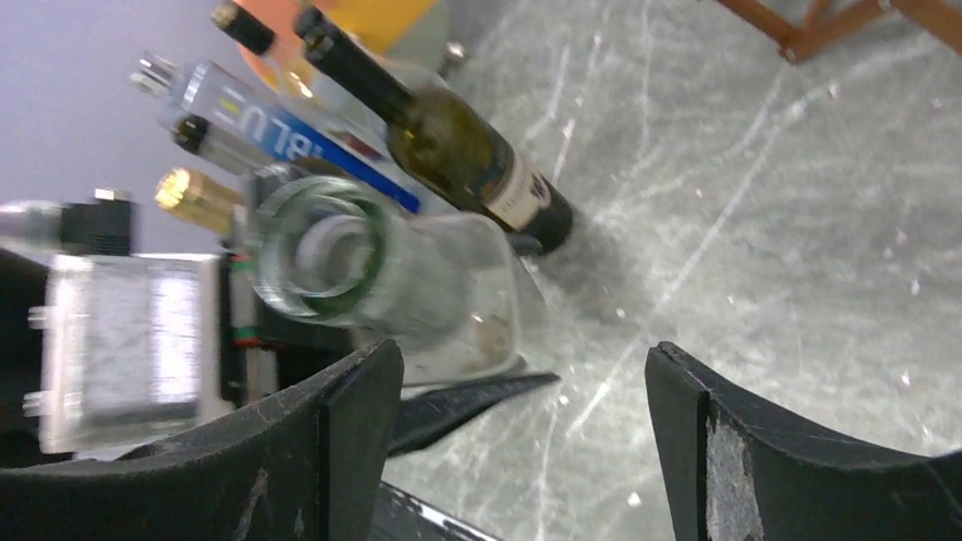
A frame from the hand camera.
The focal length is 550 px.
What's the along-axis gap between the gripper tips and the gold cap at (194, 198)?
149 mm

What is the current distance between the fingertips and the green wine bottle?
299 mm

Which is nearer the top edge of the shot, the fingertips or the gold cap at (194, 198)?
The gold cap at (194, 198)

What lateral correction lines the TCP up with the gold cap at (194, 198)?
Left by 190 mm

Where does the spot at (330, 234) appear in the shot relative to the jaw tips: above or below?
Above

